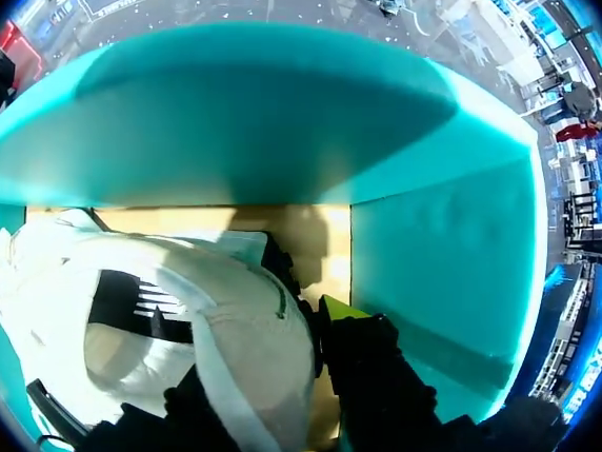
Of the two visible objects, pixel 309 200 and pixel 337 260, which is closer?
pixel 309 200

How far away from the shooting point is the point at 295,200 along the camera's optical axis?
139 millimetres

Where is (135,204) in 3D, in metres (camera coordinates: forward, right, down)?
(0.127, -0.118, -0.014)

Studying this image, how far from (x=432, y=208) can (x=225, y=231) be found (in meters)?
0.120

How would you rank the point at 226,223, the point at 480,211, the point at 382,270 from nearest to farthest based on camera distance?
1. the point at 480,211
2. the point at 382,270
3. the point at 226,223

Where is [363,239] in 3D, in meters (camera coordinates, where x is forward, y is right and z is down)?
(0.144, 0.041, 0.009)

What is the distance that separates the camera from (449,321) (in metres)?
0.067

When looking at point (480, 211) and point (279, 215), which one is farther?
point (279, 215)

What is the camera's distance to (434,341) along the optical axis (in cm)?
7.4

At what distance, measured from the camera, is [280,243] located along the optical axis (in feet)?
0.498

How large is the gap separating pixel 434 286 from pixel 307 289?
0.094 m

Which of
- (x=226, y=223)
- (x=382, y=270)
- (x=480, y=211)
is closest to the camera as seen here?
(x=480, y=211)

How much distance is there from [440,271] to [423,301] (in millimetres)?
18

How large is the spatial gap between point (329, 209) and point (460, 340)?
0.120 metres

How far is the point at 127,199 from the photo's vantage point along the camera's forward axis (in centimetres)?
11.0

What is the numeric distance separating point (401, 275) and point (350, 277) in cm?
6.3

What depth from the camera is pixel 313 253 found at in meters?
0.157

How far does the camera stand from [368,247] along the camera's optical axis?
0.137 meters

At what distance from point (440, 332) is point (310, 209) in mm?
113

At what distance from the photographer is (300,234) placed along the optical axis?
15.4cm

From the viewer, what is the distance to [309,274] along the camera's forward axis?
15.6 centimetres

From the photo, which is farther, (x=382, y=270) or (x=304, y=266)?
(x=304, y=266)

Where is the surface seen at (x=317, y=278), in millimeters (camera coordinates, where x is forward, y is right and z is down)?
(158, 12, 38)
